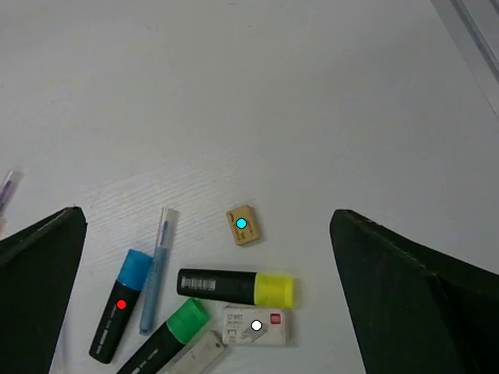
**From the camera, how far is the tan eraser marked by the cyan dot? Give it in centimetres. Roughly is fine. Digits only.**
38

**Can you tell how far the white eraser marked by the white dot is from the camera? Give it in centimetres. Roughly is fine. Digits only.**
35

